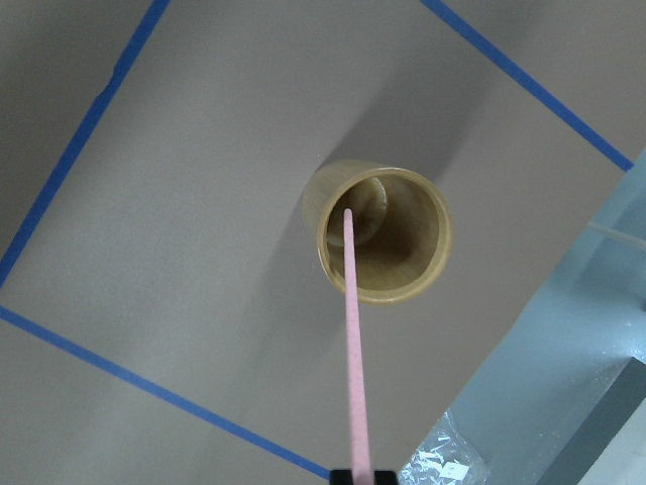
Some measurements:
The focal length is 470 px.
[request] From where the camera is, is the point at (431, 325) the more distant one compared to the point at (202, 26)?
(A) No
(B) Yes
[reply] B
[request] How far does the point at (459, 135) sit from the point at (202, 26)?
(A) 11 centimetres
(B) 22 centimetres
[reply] B
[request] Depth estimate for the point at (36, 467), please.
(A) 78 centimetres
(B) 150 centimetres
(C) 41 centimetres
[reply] C
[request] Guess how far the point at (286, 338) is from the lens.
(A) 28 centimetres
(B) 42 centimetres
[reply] B
